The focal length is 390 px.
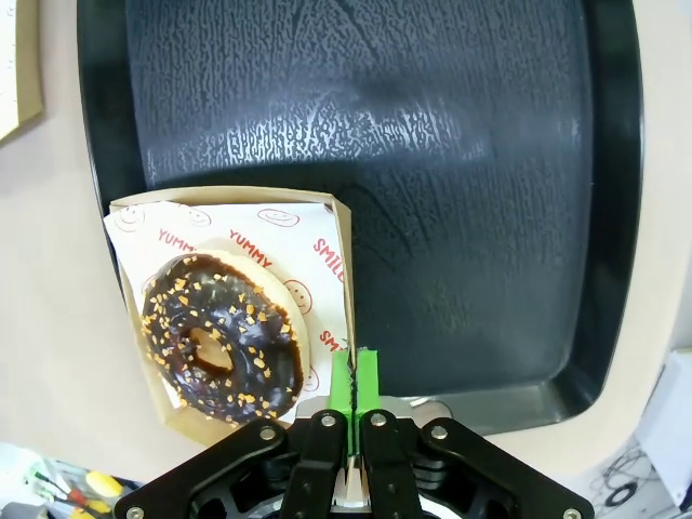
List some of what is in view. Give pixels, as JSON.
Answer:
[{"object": "chocolate donut", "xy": [222, 342]}]

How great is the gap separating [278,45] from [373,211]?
0.098 meters

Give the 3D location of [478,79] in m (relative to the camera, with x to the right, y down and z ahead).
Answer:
(0.066, -0.094, 0.173)

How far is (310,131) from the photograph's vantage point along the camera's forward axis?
0.187 meters

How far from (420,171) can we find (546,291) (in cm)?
10.5

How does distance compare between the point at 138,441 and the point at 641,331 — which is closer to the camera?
the point at 641,331

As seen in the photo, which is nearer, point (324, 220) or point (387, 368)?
point (324, 220)

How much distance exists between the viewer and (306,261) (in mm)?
160

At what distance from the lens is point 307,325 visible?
170 mm

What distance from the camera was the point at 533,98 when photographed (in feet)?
0.570

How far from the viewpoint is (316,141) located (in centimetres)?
18.9

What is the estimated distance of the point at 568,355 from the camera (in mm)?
228

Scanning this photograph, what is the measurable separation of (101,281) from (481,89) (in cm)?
26.6

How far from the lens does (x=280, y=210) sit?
0.154 m

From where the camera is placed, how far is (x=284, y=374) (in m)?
0.166

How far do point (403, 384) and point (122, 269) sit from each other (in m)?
0.180

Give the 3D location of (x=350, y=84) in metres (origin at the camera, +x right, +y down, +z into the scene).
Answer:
(0.002, -0.089, 0.177)

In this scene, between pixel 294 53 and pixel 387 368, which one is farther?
pixel 387 368
